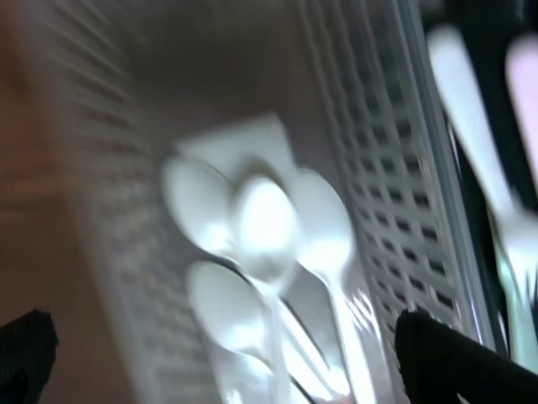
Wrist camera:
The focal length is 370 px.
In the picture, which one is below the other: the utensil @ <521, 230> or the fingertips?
In the picture, the fingertips are below the utensil @ <521, 230>.
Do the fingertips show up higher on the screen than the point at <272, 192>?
No.
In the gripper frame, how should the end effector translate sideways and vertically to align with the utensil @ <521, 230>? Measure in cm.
Shift 17.6 centimetres right and 3.5 centimetres down.
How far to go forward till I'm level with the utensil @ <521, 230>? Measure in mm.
The utensil @ <521, 230> is 111 millimetres ahead.
